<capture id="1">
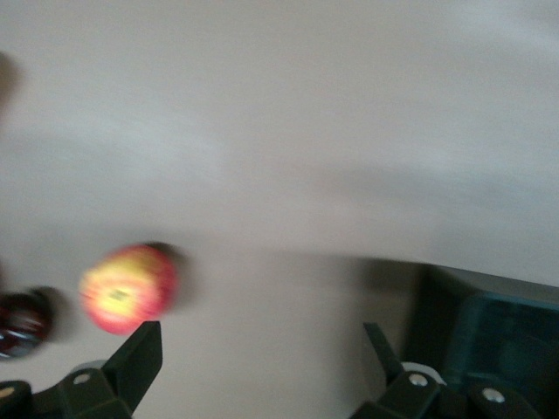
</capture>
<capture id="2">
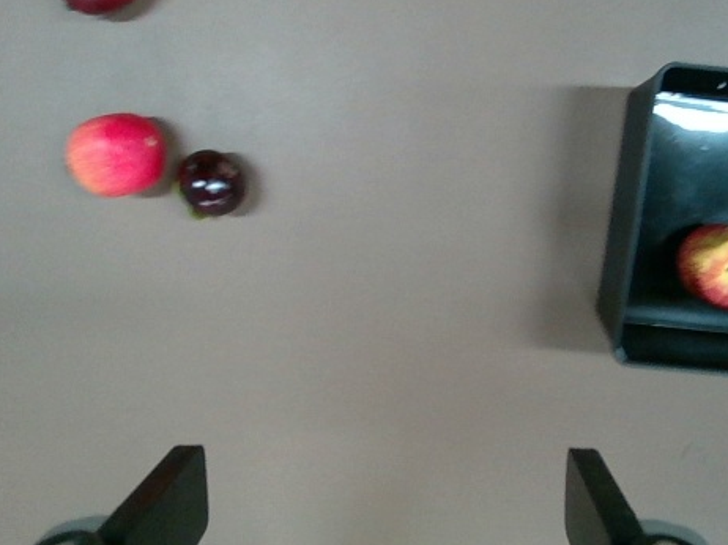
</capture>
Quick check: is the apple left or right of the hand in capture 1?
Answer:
left
